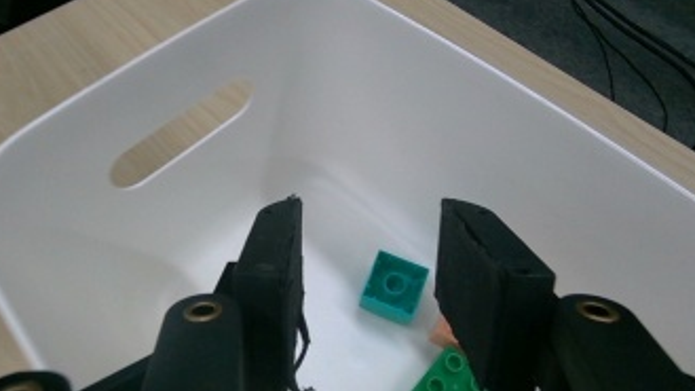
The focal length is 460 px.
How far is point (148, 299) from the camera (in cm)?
27.0
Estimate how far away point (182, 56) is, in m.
0.195
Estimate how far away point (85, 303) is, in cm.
20.8
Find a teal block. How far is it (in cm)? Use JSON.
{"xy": [391, 292], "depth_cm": 26.7}
